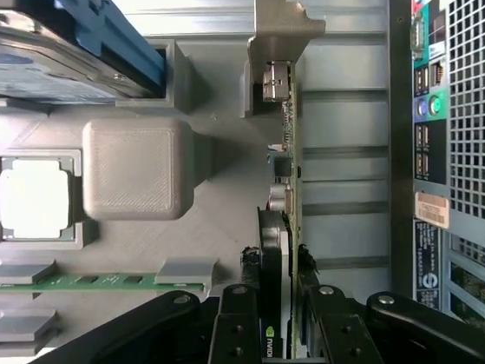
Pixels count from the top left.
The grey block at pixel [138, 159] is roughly 1.2 inches across.
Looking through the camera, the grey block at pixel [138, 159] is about 3.7 inches away.
